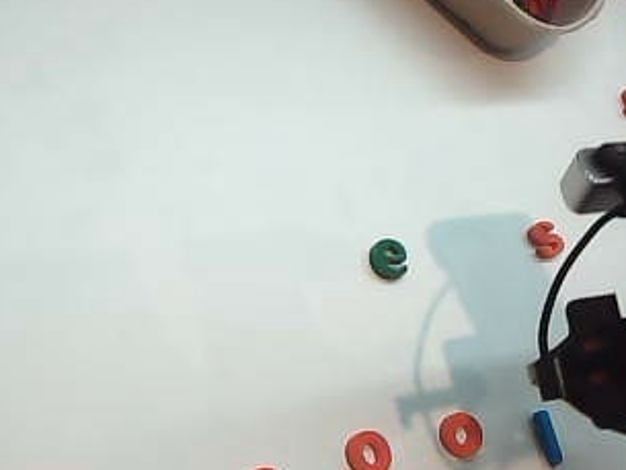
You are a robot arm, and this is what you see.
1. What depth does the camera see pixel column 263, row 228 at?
51.7 centimeters.
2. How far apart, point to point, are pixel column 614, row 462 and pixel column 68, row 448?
31.6 centimeters.
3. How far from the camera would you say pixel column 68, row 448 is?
42.5 centimeters.
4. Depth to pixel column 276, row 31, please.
57.8 centimeters.
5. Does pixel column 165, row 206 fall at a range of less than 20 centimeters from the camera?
No.
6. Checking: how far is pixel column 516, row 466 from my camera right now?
51.7 centimeters.
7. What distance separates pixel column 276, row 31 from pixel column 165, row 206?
14.5 centimeters.
